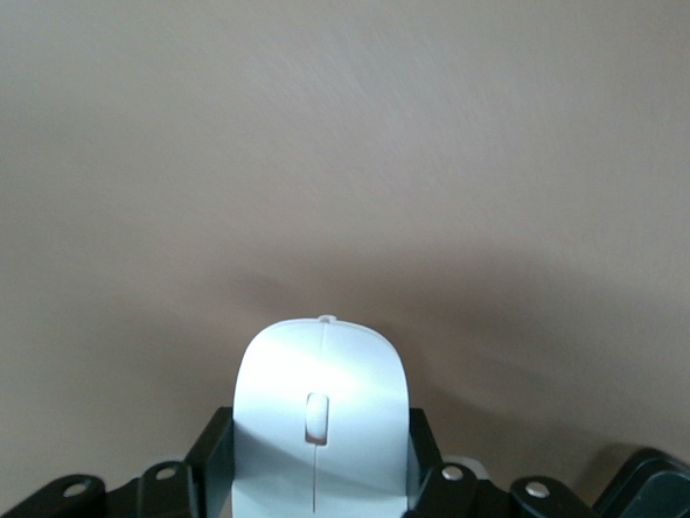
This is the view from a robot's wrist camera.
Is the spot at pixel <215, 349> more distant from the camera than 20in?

nope

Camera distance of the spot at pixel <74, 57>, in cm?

20cm

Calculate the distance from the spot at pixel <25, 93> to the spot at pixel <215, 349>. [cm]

15cm

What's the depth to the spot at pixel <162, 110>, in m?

0.20m

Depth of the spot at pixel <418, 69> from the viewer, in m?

0.18m

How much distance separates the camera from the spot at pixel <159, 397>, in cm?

22cm

